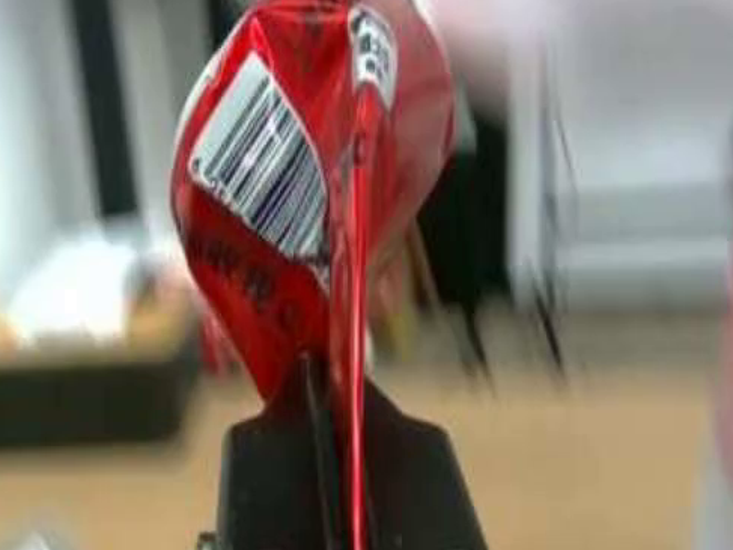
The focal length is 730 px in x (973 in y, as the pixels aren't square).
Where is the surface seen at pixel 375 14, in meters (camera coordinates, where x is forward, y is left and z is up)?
(0.138, -0.001, 0.035)

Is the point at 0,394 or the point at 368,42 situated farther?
the point at 0,394

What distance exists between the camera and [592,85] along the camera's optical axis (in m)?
2.493

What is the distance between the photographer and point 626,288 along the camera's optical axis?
8.667 feet

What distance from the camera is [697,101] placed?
2.499 metres

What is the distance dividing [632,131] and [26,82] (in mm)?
2166

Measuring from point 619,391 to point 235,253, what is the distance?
21.08 inches

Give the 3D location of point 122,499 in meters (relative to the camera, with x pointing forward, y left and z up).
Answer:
(0.526, 0.186, -0.128)

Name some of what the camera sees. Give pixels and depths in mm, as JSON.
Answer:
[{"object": "red can", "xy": [309, 177], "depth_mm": 135}]

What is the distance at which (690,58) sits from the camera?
2.457 meters

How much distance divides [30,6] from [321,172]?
72.9cm

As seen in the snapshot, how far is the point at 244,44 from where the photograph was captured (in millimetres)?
136

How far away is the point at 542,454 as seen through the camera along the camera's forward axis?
1.807 ft

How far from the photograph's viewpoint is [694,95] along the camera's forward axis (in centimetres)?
249.3

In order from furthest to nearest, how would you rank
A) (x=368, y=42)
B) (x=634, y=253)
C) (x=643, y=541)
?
(x=634, y=253) > (x=643, y=541) > (x=368, y=42)

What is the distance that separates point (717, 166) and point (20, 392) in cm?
244.9

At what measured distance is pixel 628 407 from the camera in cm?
59.8

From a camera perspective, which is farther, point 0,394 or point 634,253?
point 634,253
